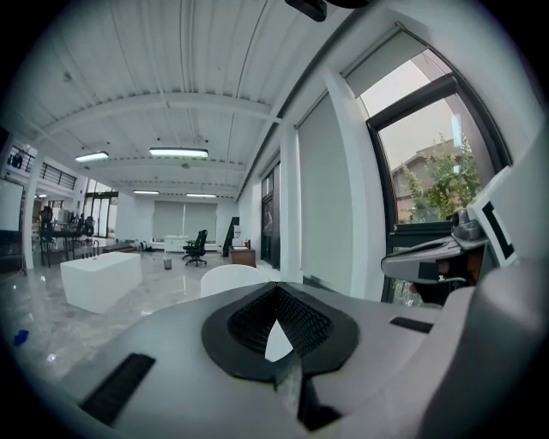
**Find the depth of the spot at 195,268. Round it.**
123 inches from the camera.

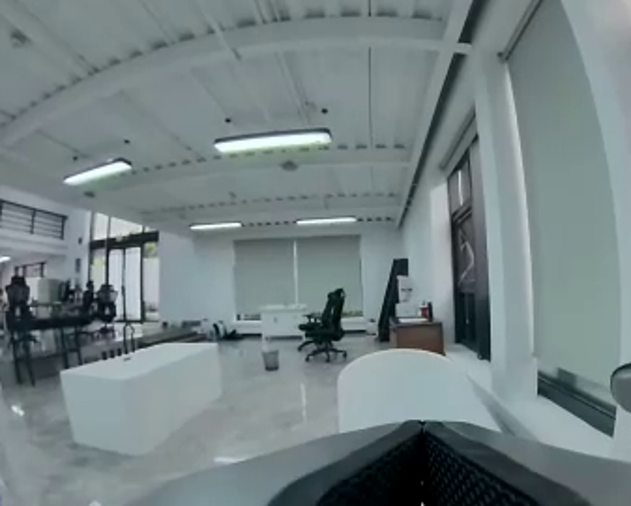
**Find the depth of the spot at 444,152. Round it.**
111 inches from the camera.

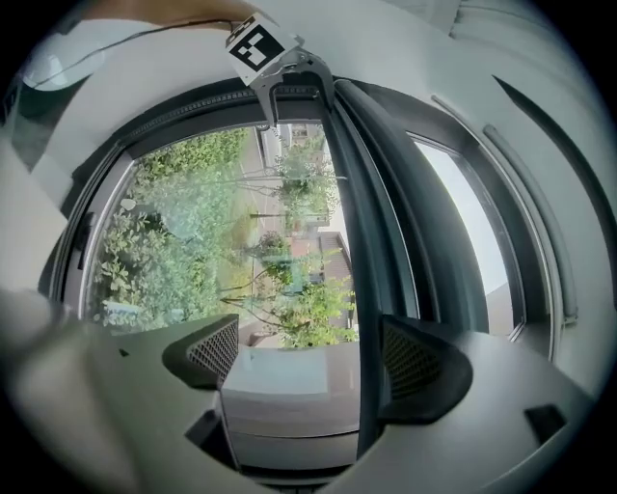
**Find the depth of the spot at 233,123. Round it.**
13 inches from the camera.

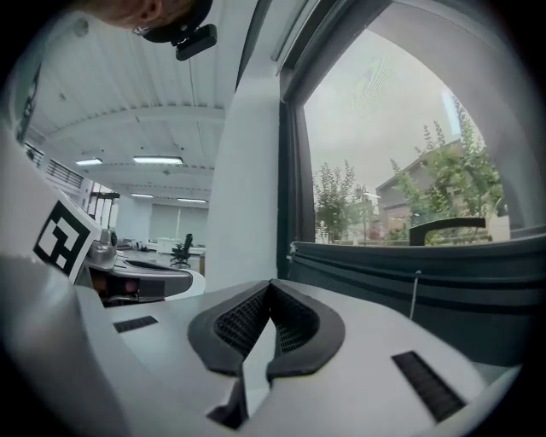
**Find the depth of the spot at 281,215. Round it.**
18 inches from the camera.

